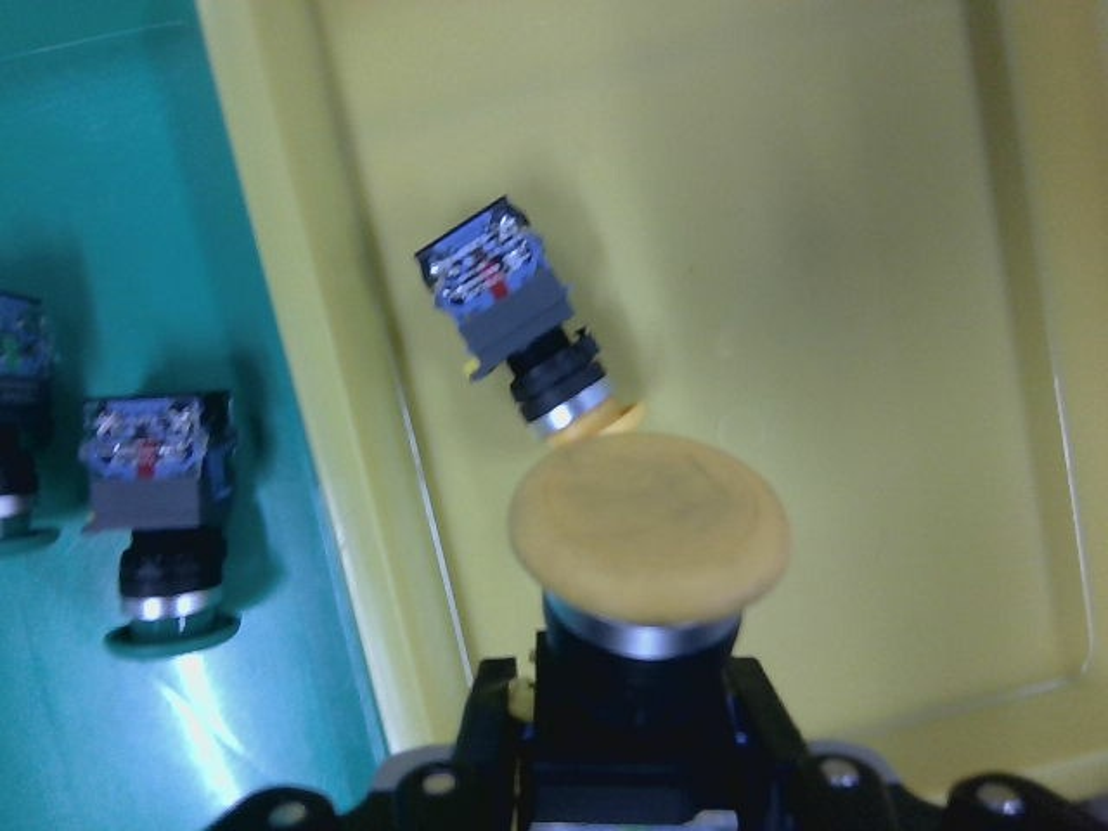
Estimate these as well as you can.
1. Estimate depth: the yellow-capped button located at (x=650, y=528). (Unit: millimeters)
From the lens, the yellow-capped button located at (x=650, y=528) is about 120 millimeters away.
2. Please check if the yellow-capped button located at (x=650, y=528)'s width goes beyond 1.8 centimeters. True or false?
True
